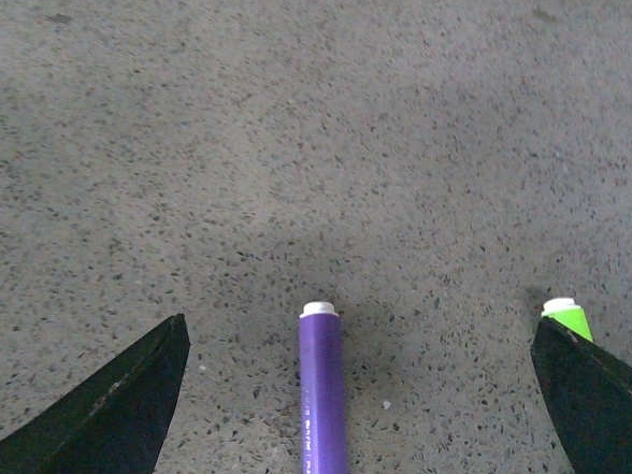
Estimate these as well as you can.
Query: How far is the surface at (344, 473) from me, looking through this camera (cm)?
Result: 14.2
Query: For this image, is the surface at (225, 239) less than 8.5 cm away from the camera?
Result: nope
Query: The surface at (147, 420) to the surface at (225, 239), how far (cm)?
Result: 10.9
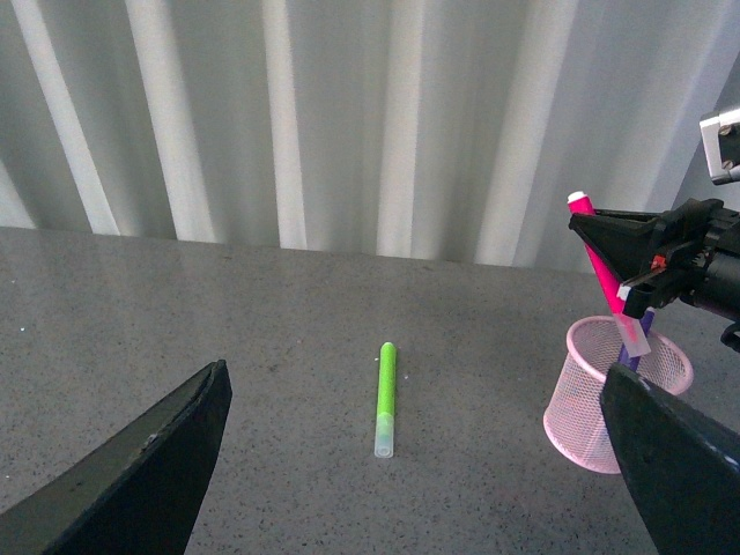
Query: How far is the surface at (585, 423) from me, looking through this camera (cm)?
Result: 36.4
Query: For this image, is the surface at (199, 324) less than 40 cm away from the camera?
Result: nope
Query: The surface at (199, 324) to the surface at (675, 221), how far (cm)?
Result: 45.8
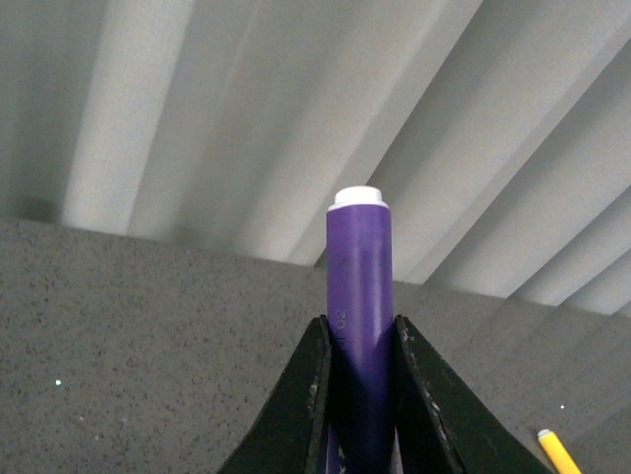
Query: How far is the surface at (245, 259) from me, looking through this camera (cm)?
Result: 42.2
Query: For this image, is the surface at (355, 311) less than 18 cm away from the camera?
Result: yep
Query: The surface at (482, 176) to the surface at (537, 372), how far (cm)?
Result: 25.9
